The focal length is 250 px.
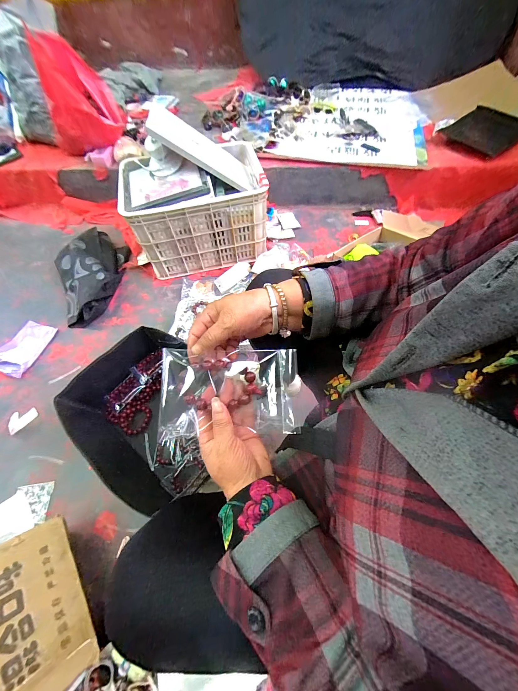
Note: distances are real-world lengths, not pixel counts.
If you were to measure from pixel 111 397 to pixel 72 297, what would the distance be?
1.656 ft

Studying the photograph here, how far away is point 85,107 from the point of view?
103.3 cm

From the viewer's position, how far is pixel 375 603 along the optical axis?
158 mm

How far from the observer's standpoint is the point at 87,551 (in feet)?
2.063

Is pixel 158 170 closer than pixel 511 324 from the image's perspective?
No

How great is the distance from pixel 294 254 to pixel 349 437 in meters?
0.934

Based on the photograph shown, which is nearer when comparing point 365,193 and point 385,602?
point 385,602

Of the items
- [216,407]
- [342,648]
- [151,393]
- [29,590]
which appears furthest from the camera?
[151,393]

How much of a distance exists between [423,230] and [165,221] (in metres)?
1.184

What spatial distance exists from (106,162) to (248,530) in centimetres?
158.4

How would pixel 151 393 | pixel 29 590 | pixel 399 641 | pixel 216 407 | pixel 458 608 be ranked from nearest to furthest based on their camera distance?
pixel 458 608
pixel 399 641
pixel 216 407
pixel 29 590
pixel 151 393

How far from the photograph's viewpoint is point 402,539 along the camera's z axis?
5.93 inches

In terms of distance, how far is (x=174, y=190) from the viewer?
0.833 metres

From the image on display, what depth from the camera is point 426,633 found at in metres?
0.131

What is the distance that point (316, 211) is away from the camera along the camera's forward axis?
4.125 feet

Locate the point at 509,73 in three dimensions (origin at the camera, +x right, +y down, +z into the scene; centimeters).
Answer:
(126.4, -137.2, 125.5)

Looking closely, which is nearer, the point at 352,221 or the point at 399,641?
the point at 399,641

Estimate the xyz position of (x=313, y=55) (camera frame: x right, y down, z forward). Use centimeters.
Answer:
(30.7, -163.5, 140.3)

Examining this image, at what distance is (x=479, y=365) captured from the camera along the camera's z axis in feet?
0.530

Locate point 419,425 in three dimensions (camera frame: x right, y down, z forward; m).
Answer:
(0.104, 0.051, 0.161)

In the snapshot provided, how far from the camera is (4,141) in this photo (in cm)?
129.4

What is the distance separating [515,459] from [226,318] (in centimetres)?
24.8

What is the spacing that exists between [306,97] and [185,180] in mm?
1089
